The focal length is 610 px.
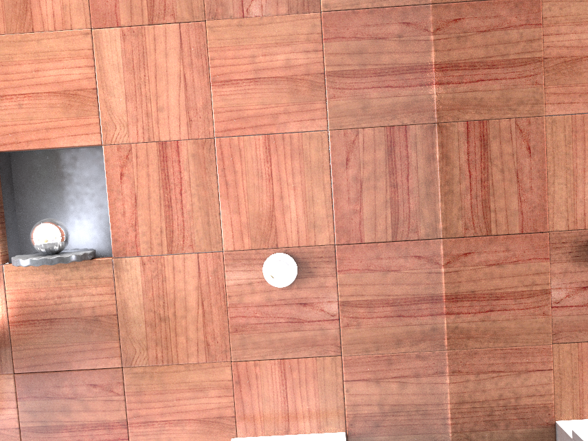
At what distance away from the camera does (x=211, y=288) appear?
68.2 inches

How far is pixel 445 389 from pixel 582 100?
1.17 m

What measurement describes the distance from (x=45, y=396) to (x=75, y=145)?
0.73 m

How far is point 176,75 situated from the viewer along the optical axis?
170 centimetres

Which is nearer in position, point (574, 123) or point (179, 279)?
point (574, 123)

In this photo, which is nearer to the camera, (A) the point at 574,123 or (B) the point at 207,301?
(A) the point at 574,123

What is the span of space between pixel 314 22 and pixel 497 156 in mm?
776

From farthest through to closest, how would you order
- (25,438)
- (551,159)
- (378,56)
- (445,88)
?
(25,438) → (378,56) → (445,88) → (551,159)

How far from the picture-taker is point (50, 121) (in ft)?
5.65

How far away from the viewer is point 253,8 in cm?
167

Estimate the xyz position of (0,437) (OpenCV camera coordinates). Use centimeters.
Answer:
(-86, 63, 179)

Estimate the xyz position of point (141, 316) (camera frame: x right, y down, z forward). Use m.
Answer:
(-0.43, 0.27, 1.75)

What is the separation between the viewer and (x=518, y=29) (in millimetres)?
939

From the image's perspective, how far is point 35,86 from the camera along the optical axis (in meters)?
1.72

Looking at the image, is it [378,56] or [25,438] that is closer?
[378,56]

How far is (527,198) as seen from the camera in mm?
945

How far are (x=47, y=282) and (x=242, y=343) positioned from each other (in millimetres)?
580

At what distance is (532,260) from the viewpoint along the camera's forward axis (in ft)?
3.07

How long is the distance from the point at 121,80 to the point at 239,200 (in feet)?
1.51

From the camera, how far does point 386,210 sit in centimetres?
168

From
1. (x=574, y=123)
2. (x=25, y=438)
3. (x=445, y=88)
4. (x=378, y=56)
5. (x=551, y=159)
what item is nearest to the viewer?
(x=574, y=123)

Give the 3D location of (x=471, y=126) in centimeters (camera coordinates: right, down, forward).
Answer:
(37, -20, 127)

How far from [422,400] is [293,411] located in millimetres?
368
